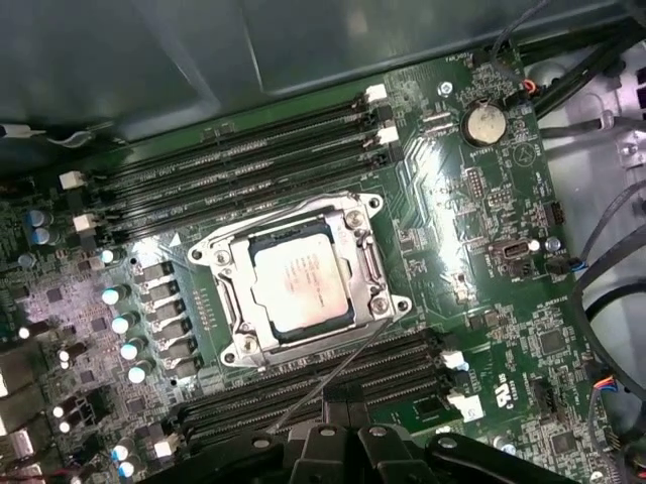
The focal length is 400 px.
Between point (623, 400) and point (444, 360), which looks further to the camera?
point (623, 400)

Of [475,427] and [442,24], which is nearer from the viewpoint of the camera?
[442,24]

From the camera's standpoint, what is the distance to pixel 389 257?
0.688ft

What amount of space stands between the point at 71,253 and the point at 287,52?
0.145 meters

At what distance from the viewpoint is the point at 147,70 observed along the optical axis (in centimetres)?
13.9

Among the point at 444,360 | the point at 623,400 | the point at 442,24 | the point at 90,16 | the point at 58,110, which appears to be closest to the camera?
the point at 90,16

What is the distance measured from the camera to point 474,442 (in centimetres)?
10.4

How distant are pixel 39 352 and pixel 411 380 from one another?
0.190 metres

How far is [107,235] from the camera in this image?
188 mm

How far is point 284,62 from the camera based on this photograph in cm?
16.3

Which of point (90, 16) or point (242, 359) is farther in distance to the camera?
point (242, 359)

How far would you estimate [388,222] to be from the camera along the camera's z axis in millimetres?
209

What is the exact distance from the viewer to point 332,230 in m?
0.200

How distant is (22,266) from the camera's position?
197mm

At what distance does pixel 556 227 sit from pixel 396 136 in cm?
10.4

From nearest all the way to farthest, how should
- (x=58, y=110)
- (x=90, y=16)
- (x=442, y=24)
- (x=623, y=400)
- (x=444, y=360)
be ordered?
(x=90, y=16) → (x=58, y=110) → (x=442, y=24) → (x=444, y=360) → (x=623, y=400)

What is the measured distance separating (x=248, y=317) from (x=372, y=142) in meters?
0.106

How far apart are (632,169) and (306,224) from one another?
0.630ft

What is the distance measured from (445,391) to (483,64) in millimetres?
172

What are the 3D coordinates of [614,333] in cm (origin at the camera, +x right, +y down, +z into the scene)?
(17.3, 5.1, 23.3)

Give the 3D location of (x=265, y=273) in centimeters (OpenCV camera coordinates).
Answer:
(-2.7, 1.4, 19.9)

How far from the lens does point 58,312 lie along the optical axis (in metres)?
0.201

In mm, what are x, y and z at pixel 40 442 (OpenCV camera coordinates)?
(-138, 97, 196)
